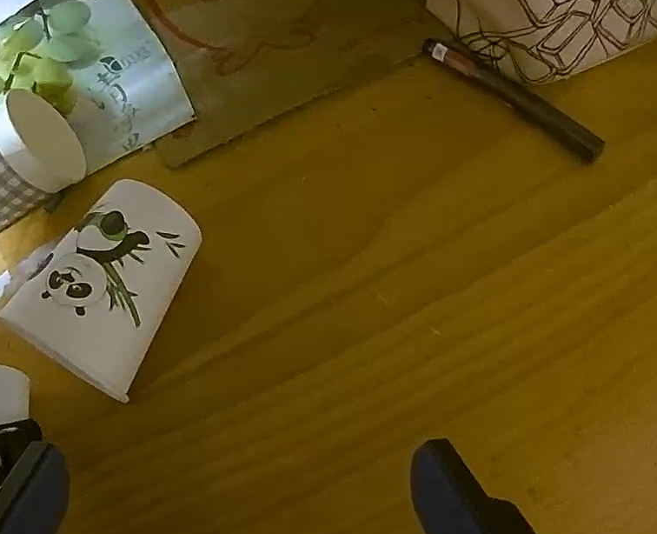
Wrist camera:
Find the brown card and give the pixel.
(260,12)
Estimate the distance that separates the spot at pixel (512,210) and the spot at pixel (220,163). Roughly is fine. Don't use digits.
One hundred fifty-six millimetres.
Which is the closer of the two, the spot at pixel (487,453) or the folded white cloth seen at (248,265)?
Folded white cloth not visible.
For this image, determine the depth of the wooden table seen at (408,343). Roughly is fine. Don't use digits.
Two hundred twenty-five millimetres.
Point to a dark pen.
(512,99)
